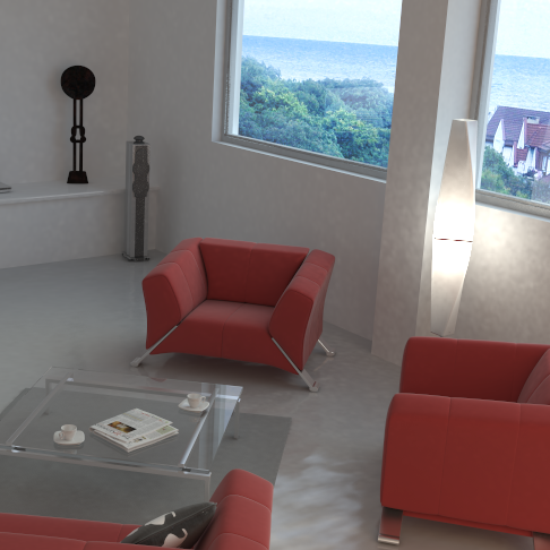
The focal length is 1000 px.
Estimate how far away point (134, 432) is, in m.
5.12
